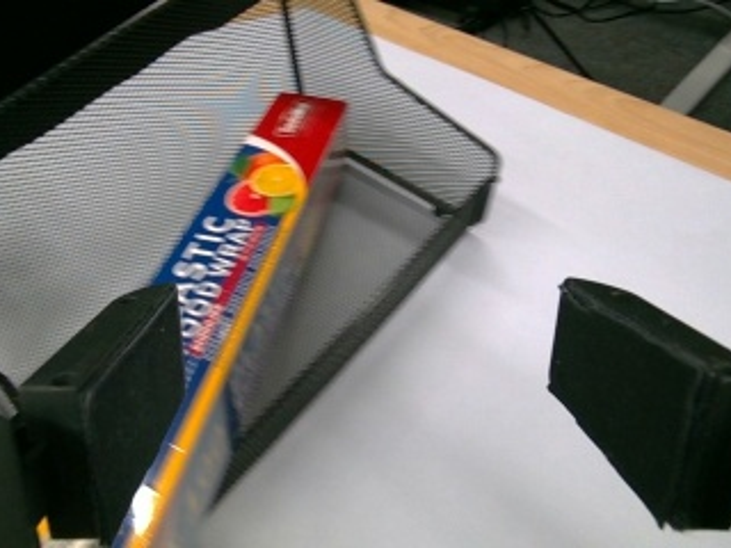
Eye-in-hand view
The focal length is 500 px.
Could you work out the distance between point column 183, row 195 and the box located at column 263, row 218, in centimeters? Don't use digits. Eighteen centimetres.
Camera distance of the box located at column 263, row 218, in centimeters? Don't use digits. Twenty-five centimetres.
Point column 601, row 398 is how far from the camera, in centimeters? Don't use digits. Nine centimetres.
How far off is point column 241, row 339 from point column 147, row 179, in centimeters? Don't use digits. Twenty-six centimetres.
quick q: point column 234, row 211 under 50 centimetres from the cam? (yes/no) Yes.
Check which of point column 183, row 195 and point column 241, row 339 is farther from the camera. Point column 183, row 195.
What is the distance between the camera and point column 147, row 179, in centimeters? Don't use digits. Forty-one centimetres.
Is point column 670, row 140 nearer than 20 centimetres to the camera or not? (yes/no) No.
